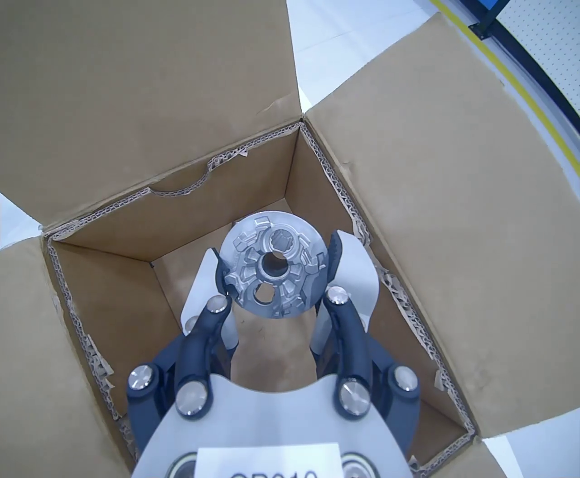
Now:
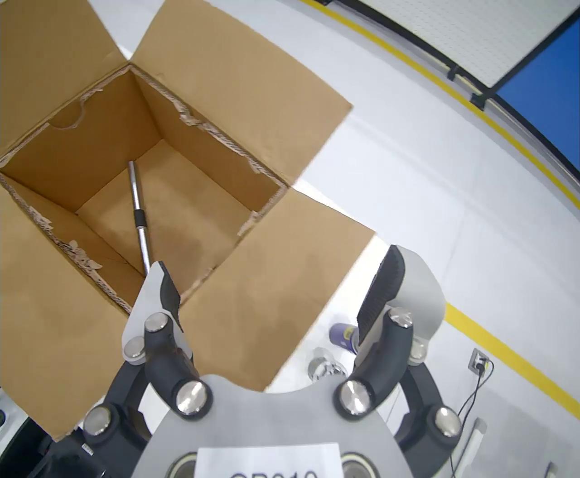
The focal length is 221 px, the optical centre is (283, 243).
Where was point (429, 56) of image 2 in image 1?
[578, 139]
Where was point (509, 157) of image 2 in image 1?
out of view
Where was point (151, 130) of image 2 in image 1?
[276, 189]
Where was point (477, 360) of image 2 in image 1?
out of view
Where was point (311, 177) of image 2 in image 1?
hidden
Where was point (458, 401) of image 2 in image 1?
out of view
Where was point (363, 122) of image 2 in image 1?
hidden
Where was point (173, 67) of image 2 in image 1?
[369, 154]
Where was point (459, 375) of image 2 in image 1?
out of view
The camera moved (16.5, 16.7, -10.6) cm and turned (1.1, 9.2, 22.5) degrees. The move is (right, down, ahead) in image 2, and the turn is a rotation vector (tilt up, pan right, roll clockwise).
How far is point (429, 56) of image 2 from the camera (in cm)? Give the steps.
Same point in image 1: (578, 139)
Lens distortion: too large to triangulate
Depth by eye ≈ 160.4 cm
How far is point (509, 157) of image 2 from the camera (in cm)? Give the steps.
Same point in image 1: out of view, so can't triangulate
Depth by eye ≈ 149.8 cm
